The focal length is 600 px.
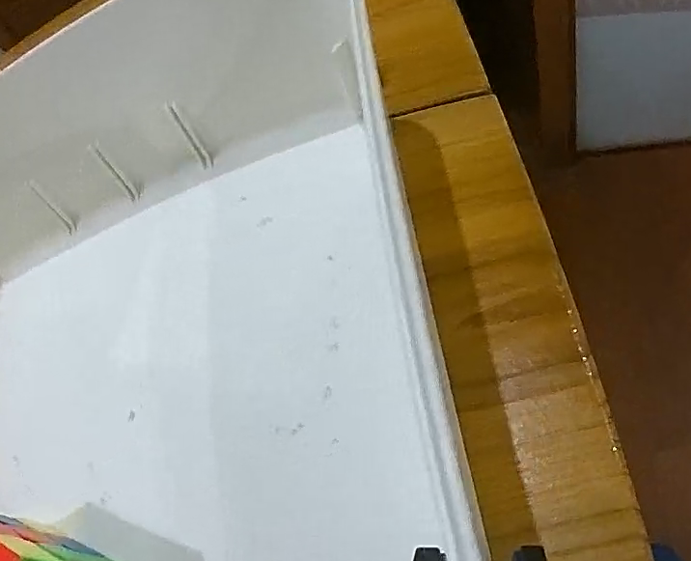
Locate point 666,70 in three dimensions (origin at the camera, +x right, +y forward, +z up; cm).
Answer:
(48.3, 81.8, 36.6)

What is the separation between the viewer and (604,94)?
87.6cm

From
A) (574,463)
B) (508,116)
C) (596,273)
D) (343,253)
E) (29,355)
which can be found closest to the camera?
(574,463)

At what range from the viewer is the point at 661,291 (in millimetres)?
827

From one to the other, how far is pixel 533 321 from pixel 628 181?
35.81 inches

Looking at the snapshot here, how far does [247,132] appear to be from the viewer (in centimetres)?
23.5

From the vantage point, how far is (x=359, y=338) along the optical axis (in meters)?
0.179

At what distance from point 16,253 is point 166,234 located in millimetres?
95

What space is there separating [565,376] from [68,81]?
0.206 m

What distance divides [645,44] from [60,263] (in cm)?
85.6

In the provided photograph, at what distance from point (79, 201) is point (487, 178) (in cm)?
17.5

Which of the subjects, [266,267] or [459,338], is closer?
[459,338]

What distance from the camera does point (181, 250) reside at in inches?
8.93

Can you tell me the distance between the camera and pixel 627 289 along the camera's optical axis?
84.7 cm

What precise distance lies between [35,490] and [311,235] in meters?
0.142

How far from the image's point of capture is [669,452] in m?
0.703

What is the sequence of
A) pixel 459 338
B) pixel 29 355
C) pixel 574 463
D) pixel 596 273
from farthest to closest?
pixel 596 273 > pixel 29 355 > pixel 459 338 > pixel 574 463

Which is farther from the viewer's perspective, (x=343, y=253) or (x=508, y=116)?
(x=508, y=116)

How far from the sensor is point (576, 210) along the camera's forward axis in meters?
0.947

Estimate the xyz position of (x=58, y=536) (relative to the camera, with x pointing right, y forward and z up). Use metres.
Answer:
(-0.102, 0.172, -0.078)

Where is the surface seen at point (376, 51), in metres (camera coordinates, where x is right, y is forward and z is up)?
(0.010, 0.259, 0.105)

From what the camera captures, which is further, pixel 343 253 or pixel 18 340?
pixel 18 340

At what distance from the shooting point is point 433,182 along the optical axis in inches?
8.18
